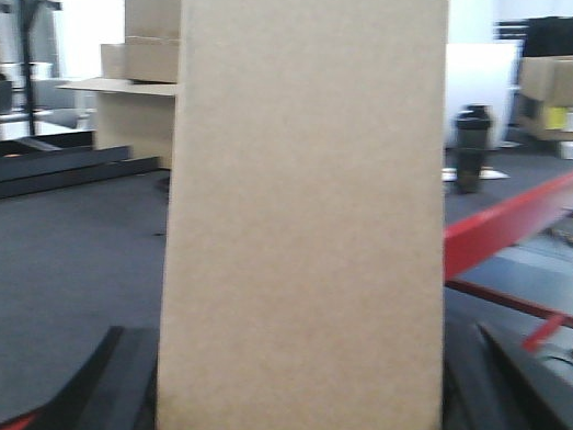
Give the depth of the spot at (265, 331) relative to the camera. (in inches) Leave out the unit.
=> 3.8
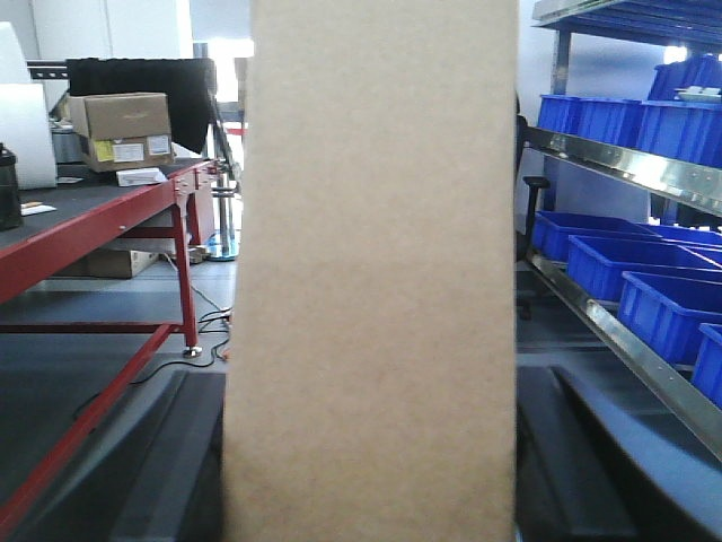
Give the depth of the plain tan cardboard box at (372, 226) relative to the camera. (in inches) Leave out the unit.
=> 3.4
